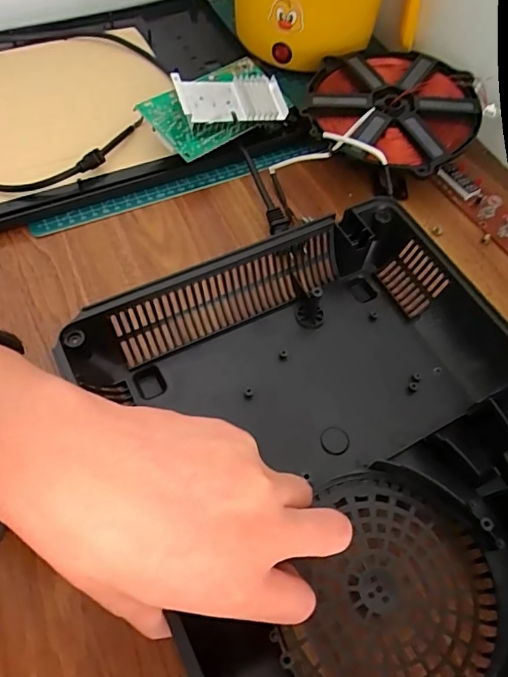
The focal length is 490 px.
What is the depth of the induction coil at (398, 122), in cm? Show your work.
Opposite edges: (305, 111), (482, 111)
Physical span: about 17.2 cm
Span in pixels = 482 - 305 = 177 px
Depth = focal length * physical span / span in pixels = 490 * 17.2 / 177 = 47.6 cm
